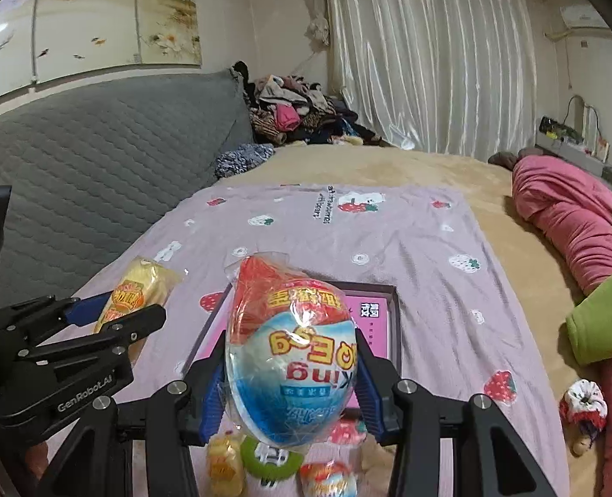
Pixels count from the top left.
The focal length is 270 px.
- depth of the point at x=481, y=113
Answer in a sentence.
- In camera coordinates, the point at x=481, y=113 has a depth of 1.962 metres.
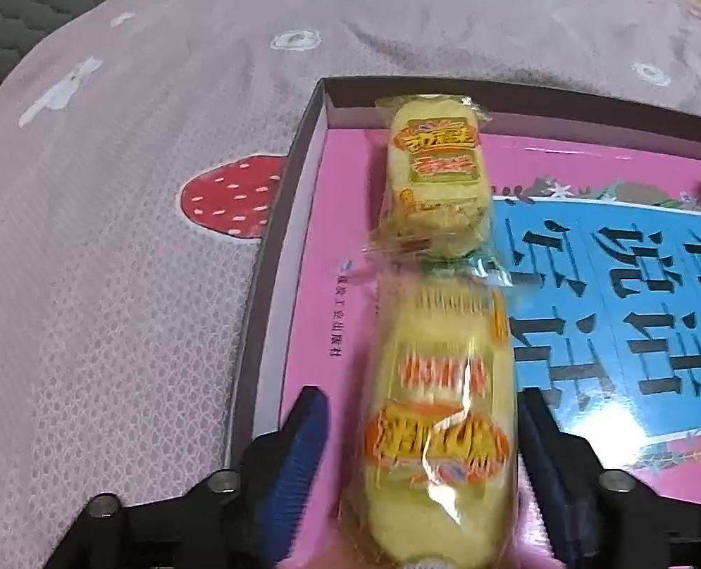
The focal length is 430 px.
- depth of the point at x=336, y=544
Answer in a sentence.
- In camera coordinates, the point at x=336, y=544 has a depth of 0.105 metres.
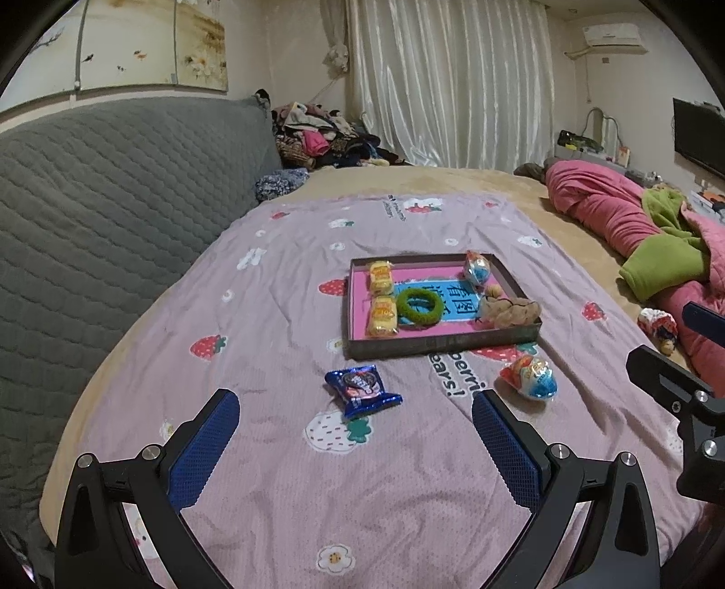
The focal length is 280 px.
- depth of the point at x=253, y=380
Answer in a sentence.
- In camera coordinates, the point at x=253, y=380 has a depth of 0.357 metres.
